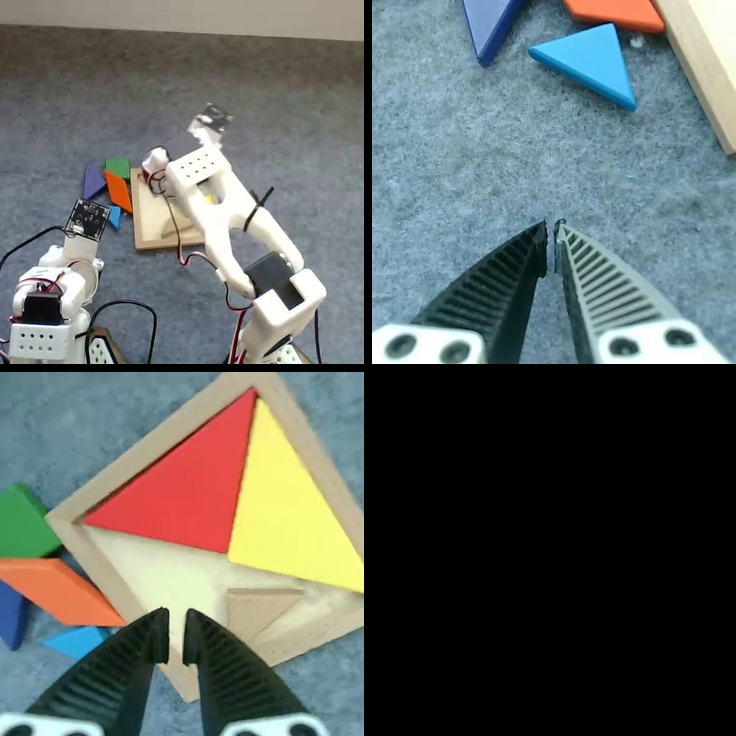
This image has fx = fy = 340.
As the crow flies, the light blue triangle seen at (x=589, y=62) to point (x=673, y=168) is 49 mm.
Seen from the camera, the light blue triangle seen at (x=589, y=62) lies at a depth of 122 mm.
Judging by eye, point (x=407, y=146) is 140 mm from the camera.
Point (x=583, y=12) sits 123 mm from the camera.
The picture puts point (x=673, y=168) at a depth of 123 mm.
Going straight from point (x=701, y=220) to point (x=583, y=12) covers 85 mm.
The actual distance between point (x=481, y=228) and point (x=487, y=174) is close to 21 mm.
From point (x=540, y=304) to point (x=407, y=146) it is 83 mm.
